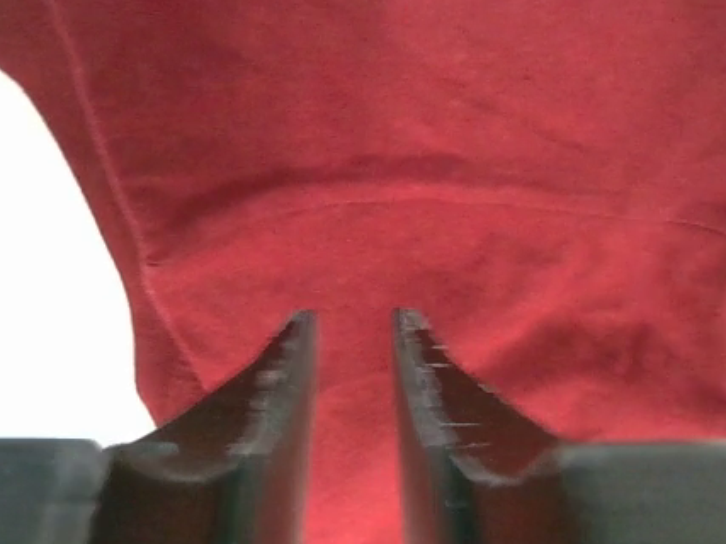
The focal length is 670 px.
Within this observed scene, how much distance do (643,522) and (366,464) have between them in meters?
0.220

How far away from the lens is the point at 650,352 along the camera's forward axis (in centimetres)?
25.1

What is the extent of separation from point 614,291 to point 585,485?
20.8 centimetres

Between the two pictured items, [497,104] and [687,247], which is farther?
[687,247]

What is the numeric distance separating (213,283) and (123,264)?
2.6cm

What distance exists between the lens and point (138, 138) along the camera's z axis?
0.166 meters

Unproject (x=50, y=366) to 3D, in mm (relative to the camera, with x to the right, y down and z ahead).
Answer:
(-95, 29, 198)

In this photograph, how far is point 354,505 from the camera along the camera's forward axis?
0.249 meters

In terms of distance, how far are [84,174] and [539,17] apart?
0.127m

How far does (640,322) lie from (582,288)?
0.033 metres

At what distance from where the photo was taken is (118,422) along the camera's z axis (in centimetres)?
21.4

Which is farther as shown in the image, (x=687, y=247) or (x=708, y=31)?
(x=687, y=247)

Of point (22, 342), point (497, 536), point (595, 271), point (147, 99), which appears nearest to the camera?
point (497, 536)

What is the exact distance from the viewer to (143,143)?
6.57 inches

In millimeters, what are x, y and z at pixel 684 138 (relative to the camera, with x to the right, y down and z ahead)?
(100, -42, 200)

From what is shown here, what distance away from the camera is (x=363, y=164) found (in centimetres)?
18.5

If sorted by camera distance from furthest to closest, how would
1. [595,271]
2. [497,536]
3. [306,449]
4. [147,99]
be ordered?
[595,271]
[147,99]
[306,449]
[497,536]

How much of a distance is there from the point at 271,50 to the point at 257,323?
0.084m

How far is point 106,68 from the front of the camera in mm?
152

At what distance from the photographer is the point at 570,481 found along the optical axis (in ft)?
0.126

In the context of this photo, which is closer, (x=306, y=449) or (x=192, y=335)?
(x=306, y=449)

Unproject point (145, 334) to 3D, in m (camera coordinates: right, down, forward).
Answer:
(-0.065, 0.019, 0.197)

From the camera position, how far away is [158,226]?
0.595 ft
